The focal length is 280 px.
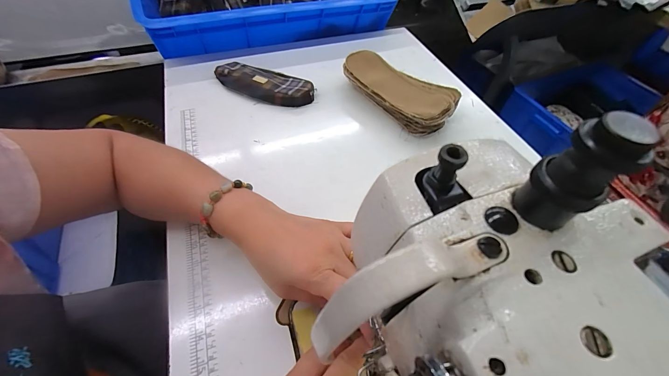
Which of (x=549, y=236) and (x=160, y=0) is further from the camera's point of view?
(x=160, y=0)

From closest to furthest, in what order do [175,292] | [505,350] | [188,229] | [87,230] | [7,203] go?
[505,350] < [7,203] < [175,292] < [188,229] < [87,230]

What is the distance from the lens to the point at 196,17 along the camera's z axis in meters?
0.499

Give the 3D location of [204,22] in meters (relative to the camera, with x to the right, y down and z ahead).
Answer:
(-0.237, -0.300, 0.511)

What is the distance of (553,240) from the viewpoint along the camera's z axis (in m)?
0.095

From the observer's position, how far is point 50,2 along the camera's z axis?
2.161 ft

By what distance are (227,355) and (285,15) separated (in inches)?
22.66

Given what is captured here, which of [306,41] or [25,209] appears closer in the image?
[25,209]

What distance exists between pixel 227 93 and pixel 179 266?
0.311m

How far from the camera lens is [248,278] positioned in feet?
1.008

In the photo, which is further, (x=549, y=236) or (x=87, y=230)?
(x=87, y=230)

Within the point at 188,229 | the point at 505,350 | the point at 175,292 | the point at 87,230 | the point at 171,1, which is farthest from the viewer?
the point at 87,230

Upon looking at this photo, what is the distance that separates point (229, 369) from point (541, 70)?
1524mm

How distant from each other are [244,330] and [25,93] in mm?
608

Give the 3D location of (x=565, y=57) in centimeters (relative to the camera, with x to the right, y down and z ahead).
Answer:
(98.2, -55.7, 119.8)

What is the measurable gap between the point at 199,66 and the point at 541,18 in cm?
101.1

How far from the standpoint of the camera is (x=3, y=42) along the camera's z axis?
0.596 meters

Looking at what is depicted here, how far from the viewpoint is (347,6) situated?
0.578 metres

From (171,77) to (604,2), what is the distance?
1.159 m

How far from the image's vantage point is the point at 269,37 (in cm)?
58.9

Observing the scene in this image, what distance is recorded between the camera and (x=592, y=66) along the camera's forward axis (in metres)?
1.147

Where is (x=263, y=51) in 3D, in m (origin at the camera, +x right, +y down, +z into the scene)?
(-0.146, -0.281, 0.580)

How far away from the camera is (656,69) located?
1.239m
